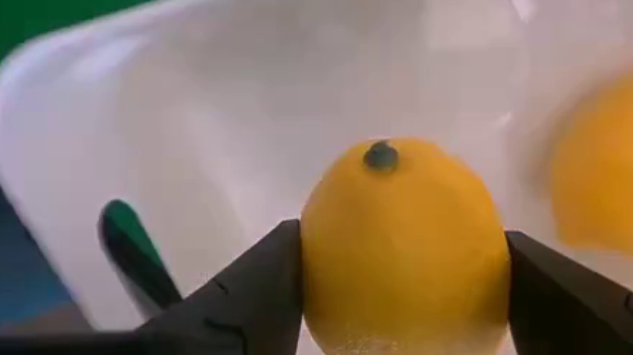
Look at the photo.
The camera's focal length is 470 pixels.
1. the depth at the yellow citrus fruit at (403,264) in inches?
3.2
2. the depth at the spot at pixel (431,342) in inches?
3.4
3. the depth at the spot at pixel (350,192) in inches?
3.5
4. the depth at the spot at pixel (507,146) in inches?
7.1
